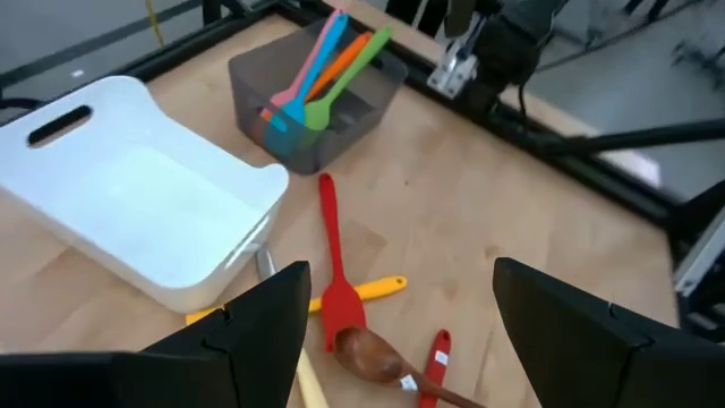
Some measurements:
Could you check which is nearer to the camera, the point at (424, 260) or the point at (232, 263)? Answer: The point at (232, 263).
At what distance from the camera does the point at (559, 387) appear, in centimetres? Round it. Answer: 8 cm.
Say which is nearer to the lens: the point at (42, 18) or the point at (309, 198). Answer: The point at (309, 198).
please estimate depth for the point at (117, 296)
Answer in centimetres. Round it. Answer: 30 cm.
